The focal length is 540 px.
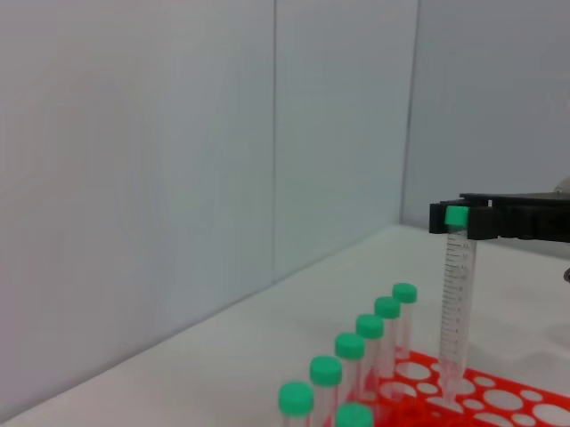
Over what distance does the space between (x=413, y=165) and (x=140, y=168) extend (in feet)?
1.98

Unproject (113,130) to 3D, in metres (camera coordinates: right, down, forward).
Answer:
(-0.154, -0.080, 0.510)

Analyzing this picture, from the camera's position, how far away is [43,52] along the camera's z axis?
444mm

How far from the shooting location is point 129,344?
0.58 metres

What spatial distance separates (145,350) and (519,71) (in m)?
0.70

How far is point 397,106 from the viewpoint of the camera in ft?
3.10

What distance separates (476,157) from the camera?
0.93 metres

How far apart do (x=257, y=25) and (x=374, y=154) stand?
1.171 feet

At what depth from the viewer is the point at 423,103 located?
968 millimetres

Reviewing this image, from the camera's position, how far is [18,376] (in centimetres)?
48.5

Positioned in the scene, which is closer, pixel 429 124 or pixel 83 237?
pixel 83 237

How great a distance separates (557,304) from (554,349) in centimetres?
13.0

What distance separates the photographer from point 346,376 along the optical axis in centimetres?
38.9

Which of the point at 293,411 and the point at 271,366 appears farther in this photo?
the point at 271,366

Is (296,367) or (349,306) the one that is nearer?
(296,367)

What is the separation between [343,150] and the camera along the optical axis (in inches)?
32.82

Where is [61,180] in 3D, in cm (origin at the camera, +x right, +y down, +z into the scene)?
(-19.1, -3.1, 47.9)

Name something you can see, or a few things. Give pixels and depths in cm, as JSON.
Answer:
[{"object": "rack", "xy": [499, 400], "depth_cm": 43.4}, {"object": "tube", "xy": [458, 311], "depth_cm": 42.0}]
